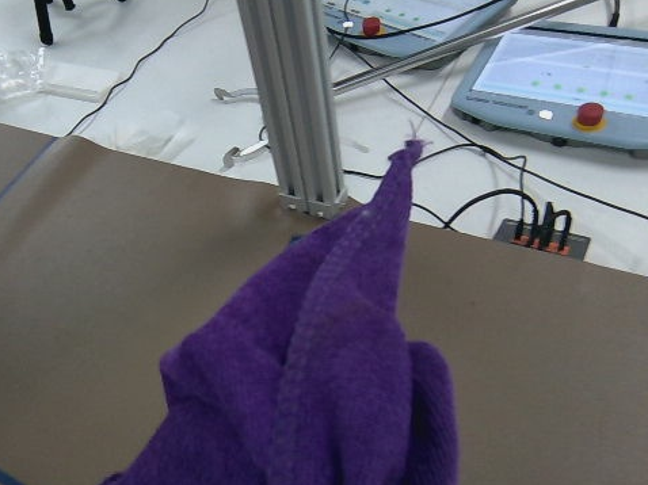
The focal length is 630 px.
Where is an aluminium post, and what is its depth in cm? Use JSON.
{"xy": [288, 91], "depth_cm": 54.3}
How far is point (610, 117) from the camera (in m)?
0.759
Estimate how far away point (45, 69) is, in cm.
116.1
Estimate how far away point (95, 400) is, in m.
0.583
